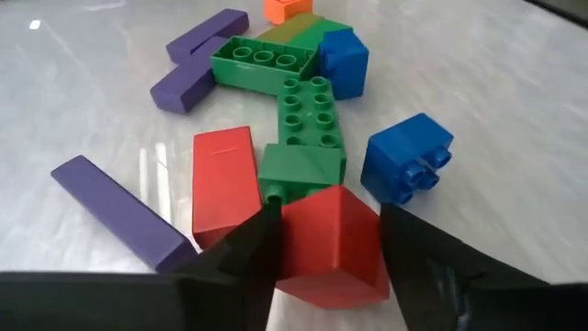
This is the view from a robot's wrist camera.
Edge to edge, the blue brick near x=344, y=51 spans 32 mm.
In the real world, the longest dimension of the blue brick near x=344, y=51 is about 49 mm.
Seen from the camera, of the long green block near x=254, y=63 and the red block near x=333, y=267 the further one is the long green block.
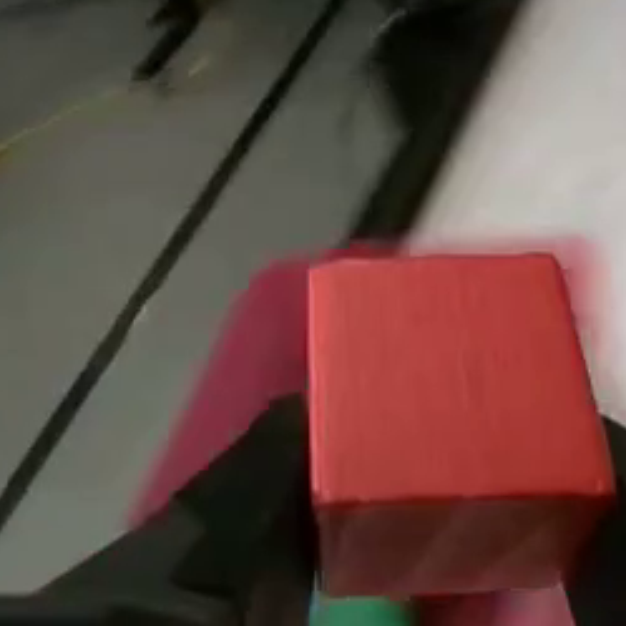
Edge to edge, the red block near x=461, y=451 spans 29 mm.
